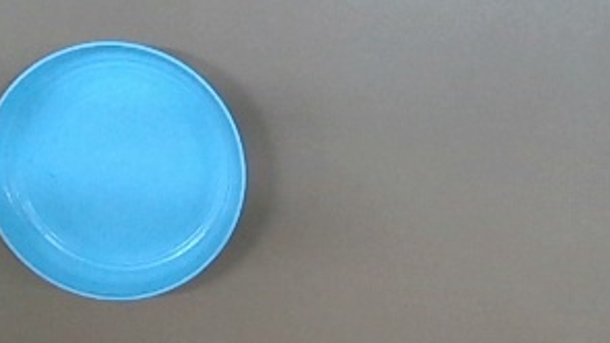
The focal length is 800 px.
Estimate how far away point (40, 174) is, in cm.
61.2
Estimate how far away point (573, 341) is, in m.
0.644
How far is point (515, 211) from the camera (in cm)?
62.9
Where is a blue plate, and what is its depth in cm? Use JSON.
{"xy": [110, 156], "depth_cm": 61.2}
